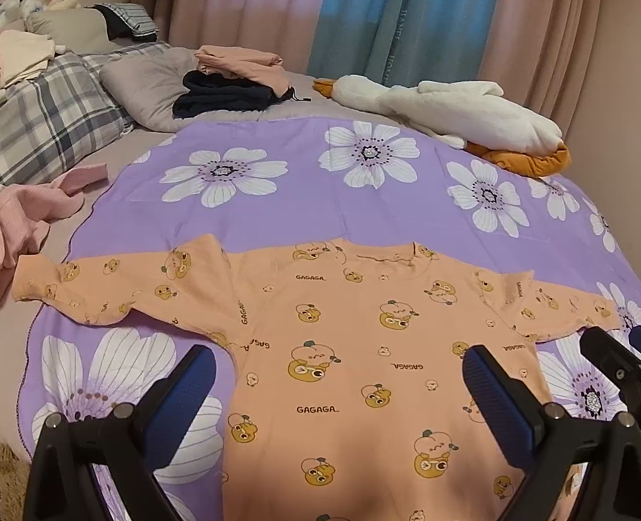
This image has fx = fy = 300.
- Point to the purple flowered sheet, then give the depth in centimeters. (Use null if it's out of view.)
- (294, 200), 48.5 centimeters
- Need depth of the spot at (334, 417) from the camera. Answer in centimeters. Reply in plain English.
- Somewhere near 22.0 centimeters.
